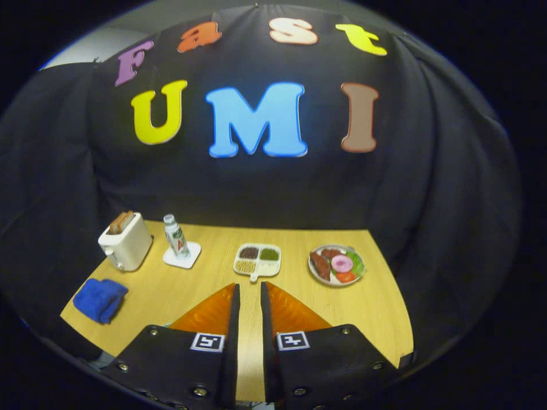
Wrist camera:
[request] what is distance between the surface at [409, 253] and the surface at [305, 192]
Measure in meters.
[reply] 0.609 m.
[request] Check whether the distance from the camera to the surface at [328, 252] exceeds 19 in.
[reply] Yes.
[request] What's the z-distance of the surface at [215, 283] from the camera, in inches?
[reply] 20.6 in.
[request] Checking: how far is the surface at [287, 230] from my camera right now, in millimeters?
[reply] 818 mm.
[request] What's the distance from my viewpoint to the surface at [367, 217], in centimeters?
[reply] 75.0 cm.
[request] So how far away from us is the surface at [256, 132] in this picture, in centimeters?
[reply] 59.8 cm.
